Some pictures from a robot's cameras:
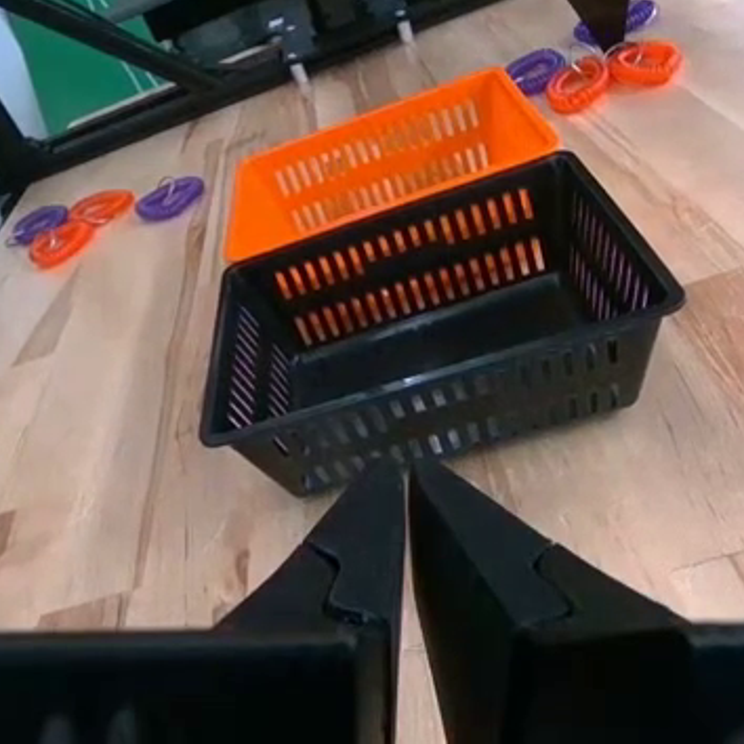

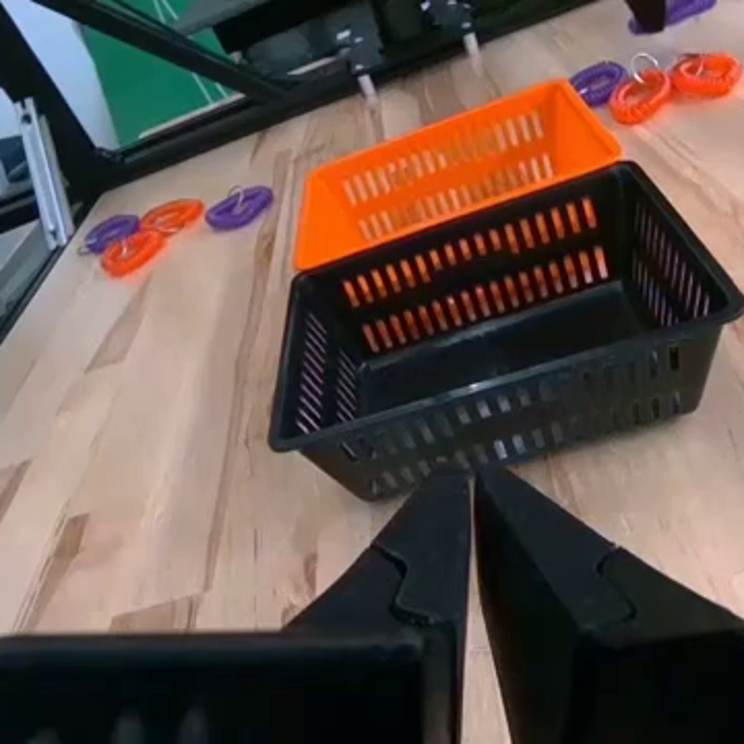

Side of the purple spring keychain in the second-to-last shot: left.
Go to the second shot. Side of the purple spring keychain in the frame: left.
